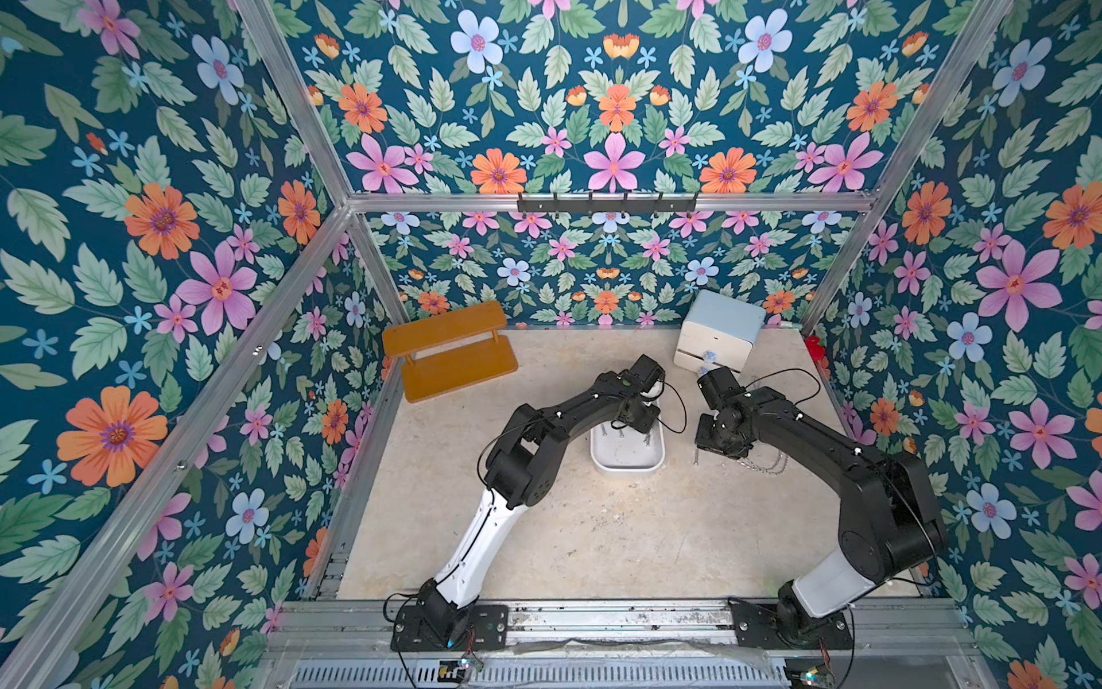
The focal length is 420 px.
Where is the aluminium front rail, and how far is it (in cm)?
(921, 642), 74.9 cm
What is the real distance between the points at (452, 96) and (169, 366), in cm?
64.1
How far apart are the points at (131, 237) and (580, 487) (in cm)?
80.8
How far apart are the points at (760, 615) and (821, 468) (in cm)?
38.7
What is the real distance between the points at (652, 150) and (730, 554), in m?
0.838
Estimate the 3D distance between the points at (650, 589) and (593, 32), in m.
1.005
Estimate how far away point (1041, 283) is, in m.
0.625
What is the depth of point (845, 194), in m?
0.945
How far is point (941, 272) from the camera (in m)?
0.804
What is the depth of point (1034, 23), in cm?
63.9
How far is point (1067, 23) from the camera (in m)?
0.593
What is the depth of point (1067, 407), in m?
0.597
